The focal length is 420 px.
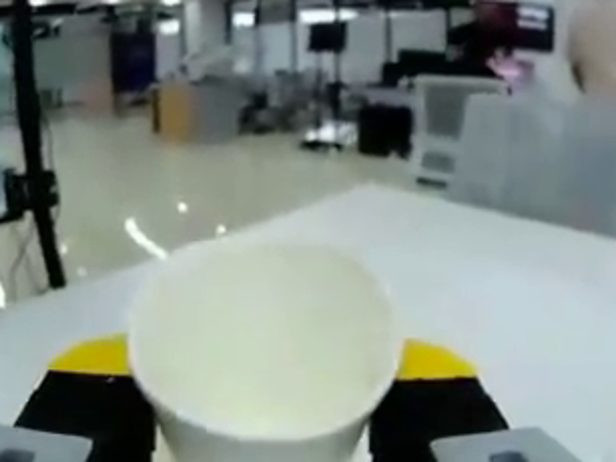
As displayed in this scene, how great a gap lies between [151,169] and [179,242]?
1.785 meters

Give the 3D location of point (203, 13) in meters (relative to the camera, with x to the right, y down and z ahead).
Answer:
(-1.408, -2.977, 5.173)

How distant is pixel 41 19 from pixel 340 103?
4498 mm

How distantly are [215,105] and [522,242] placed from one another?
5023 millimetres

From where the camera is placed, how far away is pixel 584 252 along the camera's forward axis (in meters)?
0.707

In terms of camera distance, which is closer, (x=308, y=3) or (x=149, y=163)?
(x=149, y=163)

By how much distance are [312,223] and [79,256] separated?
2.133 m

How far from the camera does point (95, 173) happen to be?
12.945ft

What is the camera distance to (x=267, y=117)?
5711 mm

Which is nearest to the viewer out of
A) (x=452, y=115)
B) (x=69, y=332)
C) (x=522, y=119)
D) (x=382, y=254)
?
(x=69, y=332)

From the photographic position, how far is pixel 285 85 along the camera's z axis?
5.675m

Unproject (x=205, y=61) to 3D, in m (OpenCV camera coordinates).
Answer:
(-1.381, -2.297, 5.348)

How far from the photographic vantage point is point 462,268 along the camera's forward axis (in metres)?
0.687

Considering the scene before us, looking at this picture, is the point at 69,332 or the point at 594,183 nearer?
the point at 69,332

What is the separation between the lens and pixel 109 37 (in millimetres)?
5044

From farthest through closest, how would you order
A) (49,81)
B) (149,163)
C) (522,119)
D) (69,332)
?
(49,81)
(149,163)
(522,119)
(69,332)

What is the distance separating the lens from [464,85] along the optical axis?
5.637 ft

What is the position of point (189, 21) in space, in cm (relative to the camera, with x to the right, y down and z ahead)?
(-160.7, -286.4, 517.6)

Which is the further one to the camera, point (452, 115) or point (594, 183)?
point (452, 115)

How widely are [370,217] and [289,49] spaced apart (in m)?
5.252

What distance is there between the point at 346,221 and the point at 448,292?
0.314 meters

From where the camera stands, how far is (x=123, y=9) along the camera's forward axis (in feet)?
16.285

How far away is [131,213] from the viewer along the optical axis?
3088 millimetres
